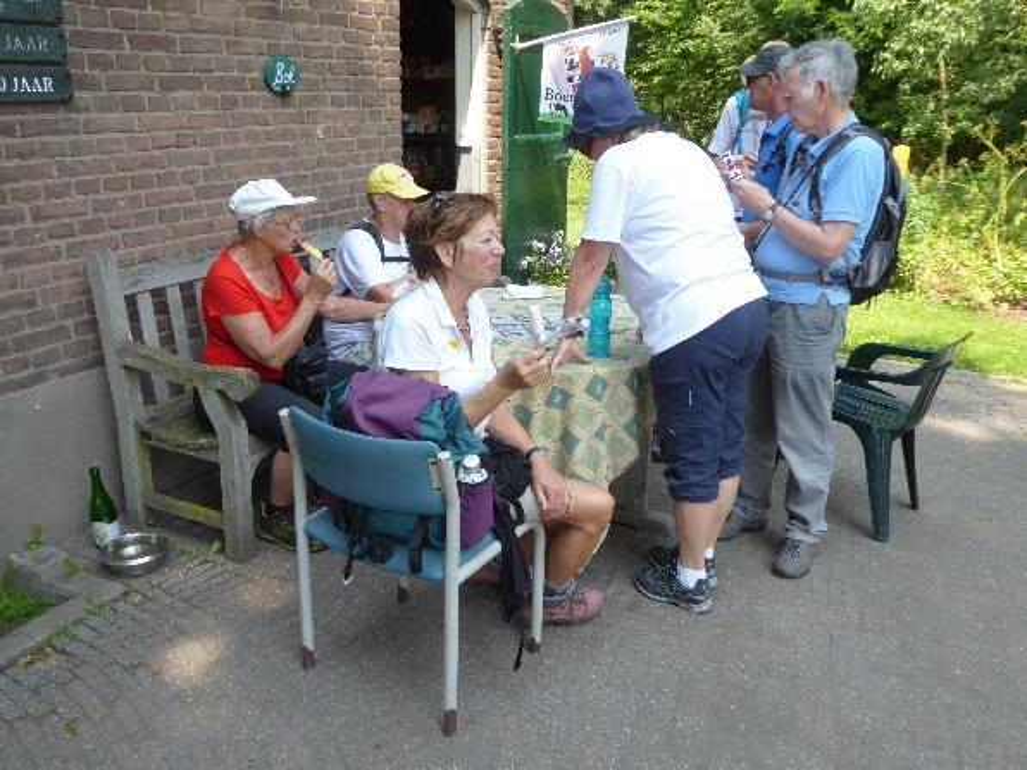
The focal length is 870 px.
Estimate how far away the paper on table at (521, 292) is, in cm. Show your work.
Opposite edges: (504, 290), (544, 293)
True size ~ 18.8 cm
Size in pixels = sqrt((544 - 504)**2 + (293 - 290)**2) = 40 px
Distance = focal length * true size / size in pixels = 870 * 18.8 / 40 = 408.9 cm
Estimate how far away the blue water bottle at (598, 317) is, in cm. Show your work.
Opposite edges: (600, 277), (598, 359)
True size ~ 29.9 cm
Size in pixels = sqrt((600 - 598)**2 + (359 - 277)**2) = 82 px
Distance = focal length * true size / size in pixels = 870 * 29.9 / 82 = 317.2 cm
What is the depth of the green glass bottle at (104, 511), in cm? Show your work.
Opposite edges: (97, 465), (106, 546)
True size ~ 32.5 cm
Size in pixels = sqrt((106 - 97)**2 + (546 - 465)**2) = 81 px
Distance = focal length * true size / size in pixels = 870 * 32.5 / 81 = 349.1 cm
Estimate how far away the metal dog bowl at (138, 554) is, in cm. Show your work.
Opposite edges: (99, 562), (168, 545)
True size ~ 27.8 cm
Size in pixels = sqrt((168 - 99)**2 + (562 - 545)**2) = 71 px
Distance = focal length * true size / size in pixels = 870 * 27.8 / 71 = 340.6 cm
